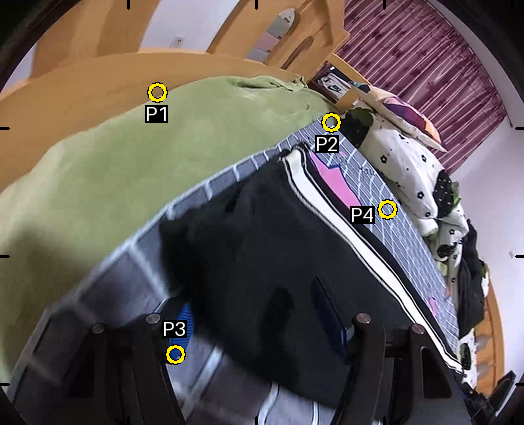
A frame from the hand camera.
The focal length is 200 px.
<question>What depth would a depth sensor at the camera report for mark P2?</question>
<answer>Maybe 0.648 m.</answer>
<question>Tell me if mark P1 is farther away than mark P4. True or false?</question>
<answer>false</answer>
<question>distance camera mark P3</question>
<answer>I'd estimate 0.064 m.</answer>
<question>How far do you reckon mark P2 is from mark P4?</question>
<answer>Looks like 0.415 m.</answer>
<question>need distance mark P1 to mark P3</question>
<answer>Looks like 0.259 m.</answer>
